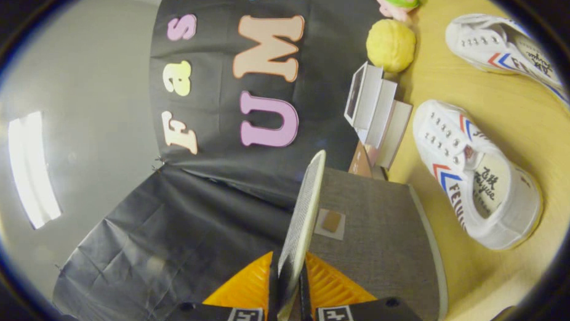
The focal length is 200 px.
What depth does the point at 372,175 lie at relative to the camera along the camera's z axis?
1.416ft

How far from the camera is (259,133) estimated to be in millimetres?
1096

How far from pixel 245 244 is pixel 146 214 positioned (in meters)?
0.68

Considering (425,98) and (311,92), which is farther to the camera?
(311,92)

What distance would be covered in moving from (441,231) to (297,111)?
888 millimetres

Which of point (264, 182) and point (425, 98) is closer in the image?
point (425, 98)

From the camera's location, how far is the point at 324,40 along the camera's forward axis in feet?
2.42

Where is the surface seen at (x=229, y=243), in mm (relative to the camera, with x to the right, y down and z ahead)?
(-299, 494, 955)

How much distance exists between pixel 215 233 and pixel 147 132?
1.16m

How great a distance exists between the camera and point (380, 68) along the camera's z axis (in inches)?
14.94

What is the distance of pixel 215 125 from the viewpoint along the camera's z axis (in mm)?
1151

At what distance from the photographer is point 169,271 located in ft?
2.42

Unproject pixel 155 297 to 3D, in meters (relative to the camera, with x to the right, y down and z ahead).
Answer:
(-0.640, 0.735, 0.586)

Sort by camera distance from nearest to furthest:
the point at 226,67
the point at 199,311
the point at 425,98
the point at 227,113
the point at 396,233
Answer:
the point at 199,311
the point at 396,233
the point at 425,98
the point at 226,67
the point at 227,113

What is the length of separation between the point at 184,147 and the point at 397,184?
1.39m

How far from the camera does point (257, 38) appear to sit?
80.5cm

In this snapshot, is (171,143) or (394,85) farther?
(171,143)

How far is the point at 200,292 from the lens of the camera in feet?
2.23

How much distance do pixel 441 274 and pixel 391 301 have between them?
0.525 feet

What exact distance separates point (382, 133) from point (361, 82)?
0.481ft

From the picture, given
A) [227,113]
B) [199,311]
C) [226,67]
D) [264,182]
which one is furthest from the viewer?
[264,182]

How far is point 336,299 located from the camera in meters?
0.07

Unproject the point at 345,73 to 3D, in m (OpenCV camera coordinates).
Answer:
(0.267, -0.453, 0.804)
